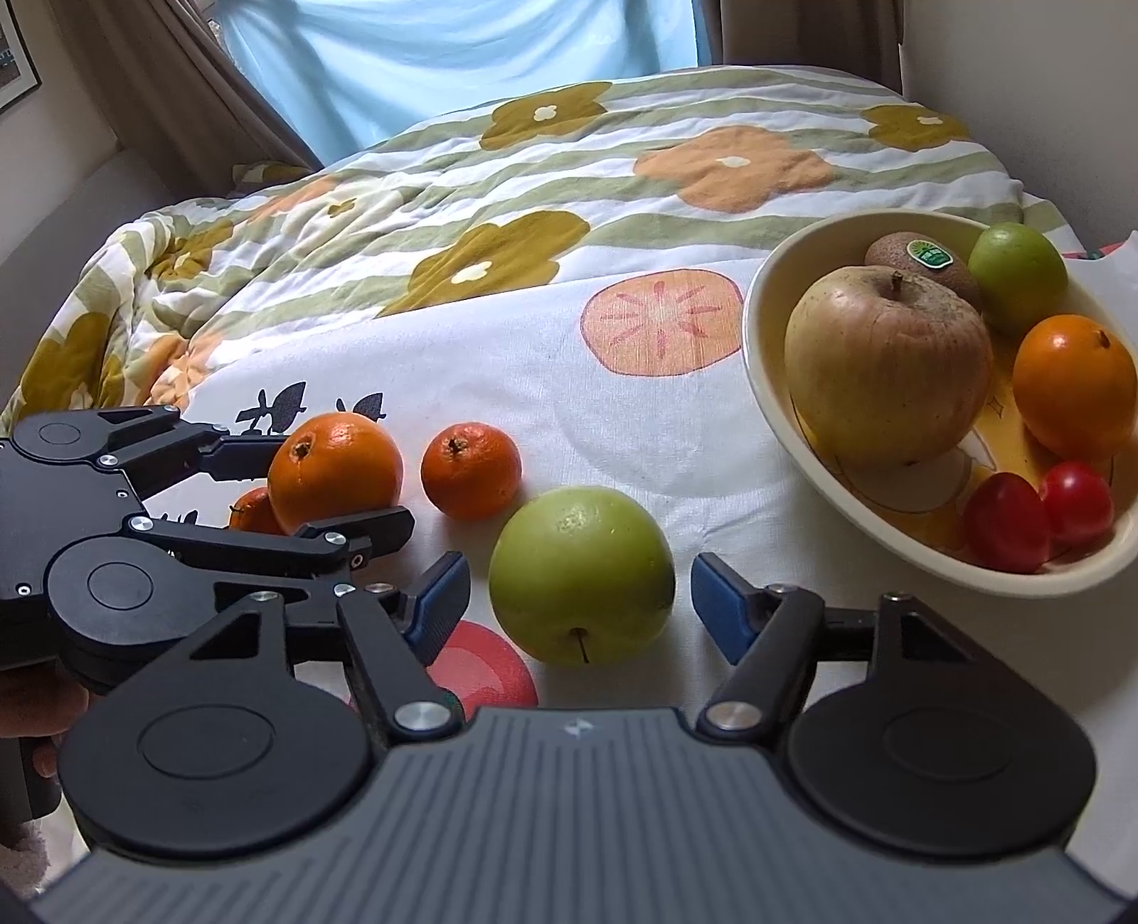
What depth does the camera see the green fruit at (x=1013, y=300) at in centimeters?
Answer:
About 16.8 centimetres from the camera.
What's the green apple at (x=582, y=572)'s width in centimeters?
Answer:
4.7 centimetres or so.
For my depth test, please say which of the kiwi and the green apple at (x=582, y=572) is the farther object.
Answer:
That would be the kiwi.
